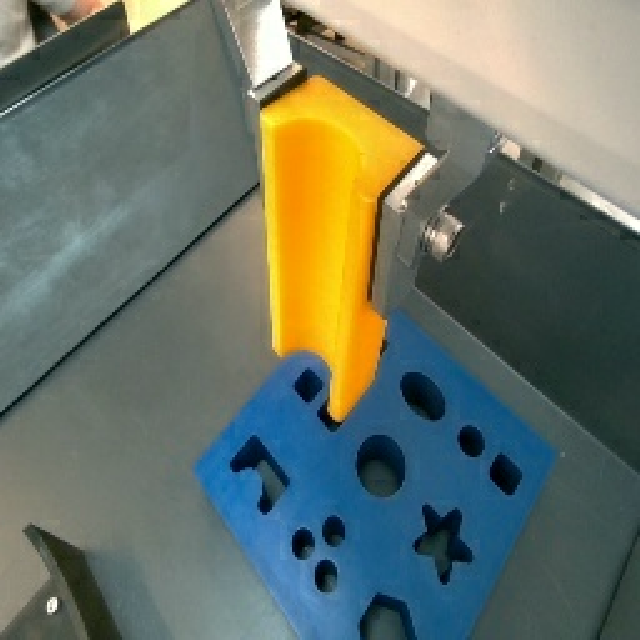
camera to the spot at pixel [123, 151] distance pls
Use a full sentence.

The spot at pixel [123, 151] has a depth from the camera of 49.6 cm.

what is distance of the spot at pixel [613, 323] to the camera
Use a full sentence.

From the viewpoint of this photo, the spot at pixel [613, 323] is 32.5 cm away.

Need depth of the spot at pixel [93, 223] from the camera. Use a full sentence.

The range from the camera to the spot at pixel [93, 223] is 48.0 cm.

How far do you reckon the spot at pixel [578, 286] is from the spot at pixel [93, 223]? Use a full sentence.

The estimated distance from the spot at pixel [93, 223] to the spot at pixel [578, 286] is 52.6 cm.

